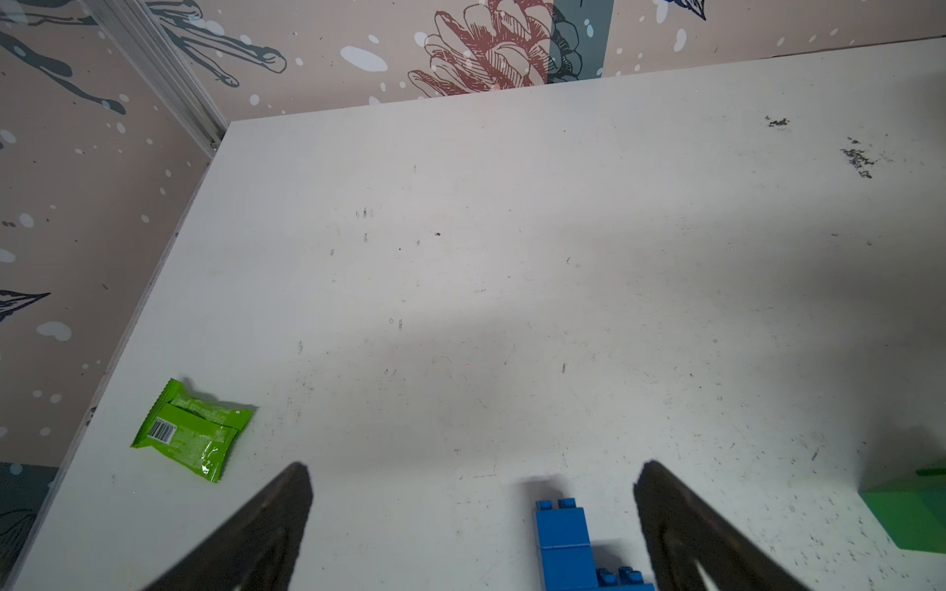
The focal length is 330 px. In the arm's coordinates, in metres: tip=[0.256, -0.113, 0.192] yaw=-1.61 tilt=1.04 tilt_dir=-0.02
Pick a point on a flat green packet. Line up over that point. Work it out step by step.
Flat green packet: at (194, 429)
Spot straight below the gripper: (482, 501)
Offset right in the image: about -0.237 m
Offset up in the image: about 0.050 m
Image right, in the arm's axes = (cos(yaw), sin(yaw)) = (cos(-1.61), sin(-1.61)) = (-0.039, -0.999)
Image up, in the arm's axes = (-sin(yaw), cos(yaw)) = (0.999, -0.039)
Move = offset right * image right + offset up * image up = -0.237 * (-0.039, -0.999) + 0.050 * (0.999, -0.039) = (0.059, 0.235) m
New position = tip + move = (0.256, -0.113) + (0.059, 0.235) = (0.315, 0.122) m
Length of the move = sqrt(0.059^2 + 0.235^2) = 0.242 m
Lined up to begin with (within 0.02 m)? 0.242 >= 0.02, so no
